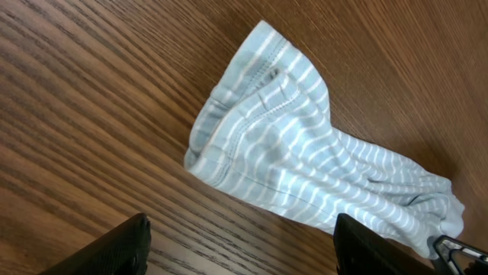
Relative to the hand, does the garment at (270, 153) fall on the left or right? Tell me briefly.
From what I can see, right.
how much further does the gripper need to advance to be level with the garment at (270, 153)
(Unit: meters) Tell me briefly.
0.066 meters or so.
